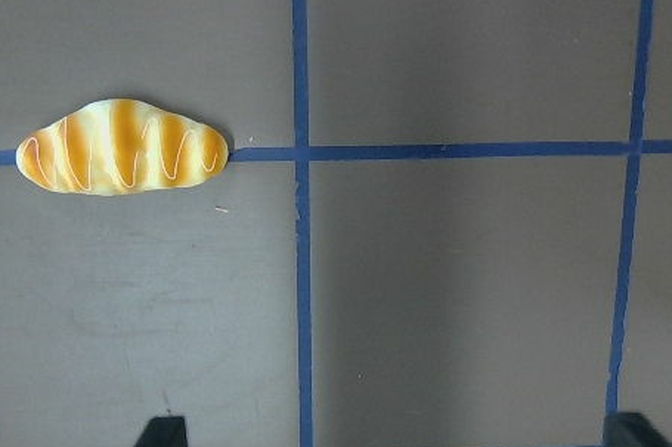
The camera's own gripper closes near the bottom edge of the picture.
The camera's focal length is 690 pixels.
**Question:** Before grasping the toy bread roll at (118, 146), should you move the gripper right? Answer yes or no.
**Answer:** No.

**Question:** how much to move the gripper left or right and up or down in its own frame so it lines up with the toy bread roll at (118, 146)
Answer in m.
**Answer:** Move 0.163 m to the left and 0.053 m up.

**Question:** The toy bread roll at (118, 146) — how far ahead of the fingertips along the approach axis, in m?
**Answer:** Looks like 0.295 m.

